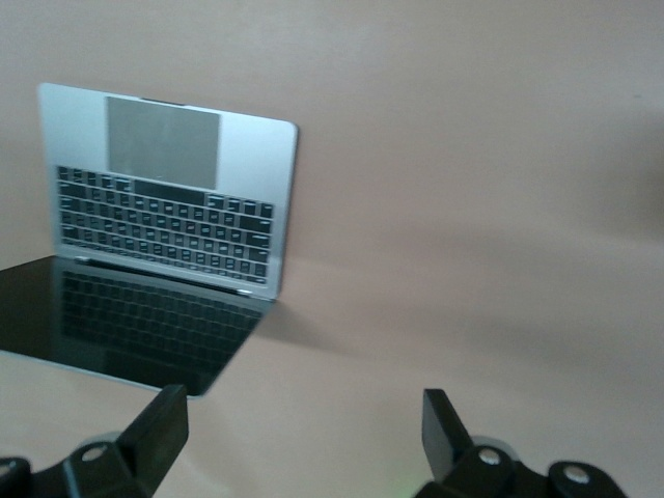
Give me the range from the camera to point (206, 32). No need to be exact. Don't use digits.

four hundred eighteen millimetres

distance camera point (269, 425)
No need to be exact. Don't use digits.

five hundred sixty millimetres

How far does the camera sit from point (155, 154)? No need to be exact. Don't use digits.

four hundred fifty-nine millimetres

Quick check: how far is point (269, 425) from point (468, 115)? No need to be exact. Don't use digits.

four hundred seventy-one millimetres

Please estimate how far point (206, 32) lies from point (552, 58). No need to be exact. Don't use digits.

three hundred forty-eight millimetres

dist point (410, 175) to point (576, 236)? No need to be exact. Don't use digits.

one hundred eighty-nine millimetres

